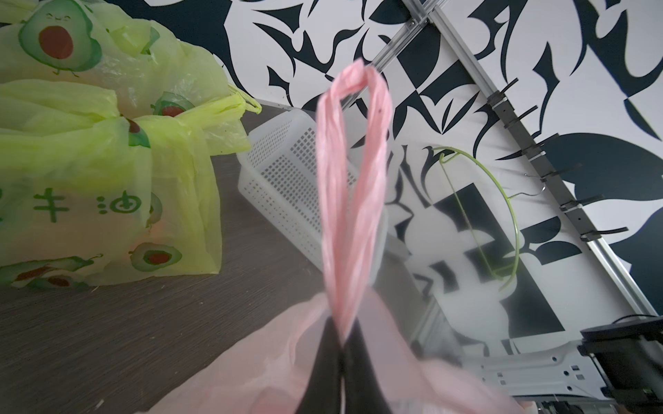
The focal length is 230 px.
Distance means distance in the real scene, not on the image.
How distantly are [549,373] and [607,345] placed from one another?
8.5 cm

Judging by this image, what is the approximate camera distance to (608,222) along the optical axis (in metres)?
0.525

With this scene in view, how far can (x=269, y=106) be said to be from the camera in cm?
68.3

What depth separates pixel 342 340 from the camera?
0.256ft

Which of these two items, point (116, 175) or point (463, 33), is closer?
point (116, 175)

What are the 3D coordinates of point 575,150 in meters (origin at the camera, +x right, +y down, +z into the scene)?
(0.559, -0.106, 0.545)

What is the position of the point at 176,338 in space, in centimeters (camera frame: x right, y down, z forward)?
(-20.8, 16.8, 29.8)

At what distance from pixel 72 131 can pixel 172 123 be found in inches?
2.90

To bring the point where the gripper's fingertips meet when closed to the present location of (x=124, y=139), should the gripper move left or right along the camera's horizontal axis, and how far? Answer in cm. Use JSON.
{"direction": "left", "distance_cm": 15.4}

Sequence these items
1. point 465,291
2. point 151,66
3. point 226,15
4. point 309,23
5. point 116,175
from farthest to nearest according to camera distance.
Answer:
point 465,291 → point 309,23 → point 226,15 → point 151,66 → point 116,175

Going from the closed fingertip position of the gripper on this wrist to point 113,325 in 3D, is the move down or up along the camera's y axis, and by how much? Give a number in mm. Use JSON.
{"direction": "down", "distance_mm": 85}

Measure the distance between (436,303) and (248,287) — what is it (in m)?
0.667

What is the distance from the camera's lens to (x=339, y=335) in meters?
0.080

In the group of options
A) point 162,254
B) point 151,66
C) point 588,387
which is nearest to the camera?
point 151,66

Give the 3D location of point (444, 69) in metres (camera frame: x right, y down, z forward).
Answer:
(0.316, -0.360, 0.690)

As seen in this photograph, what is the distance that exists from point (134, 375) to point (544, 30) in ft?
3.154

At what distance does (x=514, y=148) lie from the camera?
2.024ft

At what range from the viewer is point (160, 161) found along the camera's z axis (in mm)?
218

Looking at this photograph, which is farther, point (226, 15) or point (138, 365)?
point (226, 15)

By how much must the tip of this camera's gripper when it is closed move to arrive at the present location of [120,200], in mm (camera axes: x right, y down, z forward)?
(-163, -49, 78)

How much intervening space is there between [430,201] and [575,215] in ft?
1.102

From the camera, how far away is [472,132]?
0.668 metres

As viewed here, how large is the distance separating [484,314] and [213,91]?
0.872 meters

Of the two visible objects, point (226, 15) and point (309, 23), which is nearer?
point (226, 15)

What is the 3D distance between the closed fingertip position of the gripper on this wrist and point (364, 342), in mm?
19

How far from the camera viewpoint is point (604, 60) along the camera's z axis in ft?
1.655

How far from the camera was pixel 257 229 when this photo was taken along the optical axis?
0.452 metres
